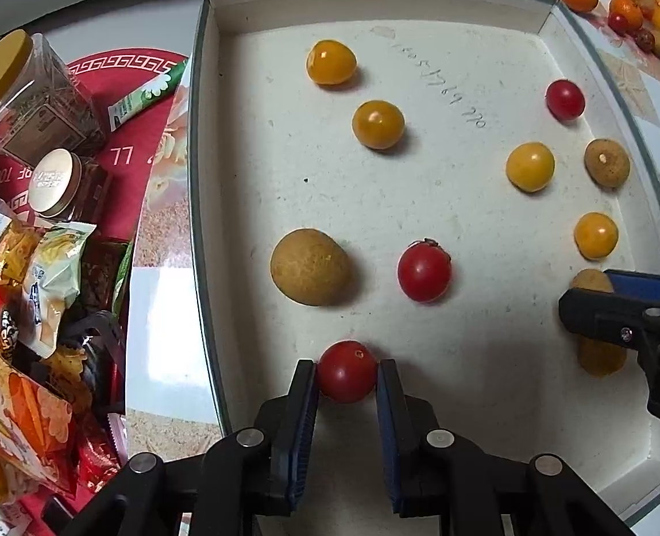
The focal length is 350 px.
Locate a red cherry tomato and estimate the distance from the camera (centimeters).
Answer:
[347, 371], 10.9 centimeters

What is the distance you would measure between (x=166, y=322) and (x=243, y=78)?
0.391ft

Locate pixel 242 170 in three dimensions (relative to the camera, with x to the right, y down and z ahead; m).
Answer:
(-0.037, -0.042, 0.144)

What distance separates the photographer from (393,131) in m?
0.131

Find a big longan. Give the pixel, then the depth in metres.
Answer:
[309, 266], 0.114 metres

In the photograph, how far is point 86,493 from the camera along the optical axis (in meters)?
0.237

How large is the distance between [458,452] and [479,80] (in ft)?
0.570

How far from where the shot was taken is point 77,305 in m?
0.253

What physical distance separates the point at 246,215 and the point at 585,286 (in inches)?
5.70

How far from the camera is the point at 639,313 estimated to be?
3.28 inches

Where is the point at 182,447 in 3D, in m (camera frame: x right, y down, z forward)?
(-0.063, 0.075, 0.126)

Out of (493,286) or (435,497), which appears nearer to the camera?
(435,497)

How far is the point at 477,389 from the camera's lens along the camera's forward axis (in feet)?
0.420

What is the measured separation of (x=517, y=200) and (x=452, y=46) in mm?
96

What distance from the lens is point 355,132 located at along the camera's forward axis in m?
0.135

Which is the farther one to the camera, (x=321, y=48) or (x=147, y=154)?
(x=147, y=154)

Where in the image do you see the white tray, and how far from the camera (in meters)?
(460,11), 0.160 meters

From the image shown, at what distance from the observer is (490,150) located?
0.485 ft

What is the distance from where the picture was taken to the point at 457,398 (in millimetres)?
127

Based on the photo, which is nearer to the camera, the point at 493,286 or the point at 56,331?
the point at 493,286
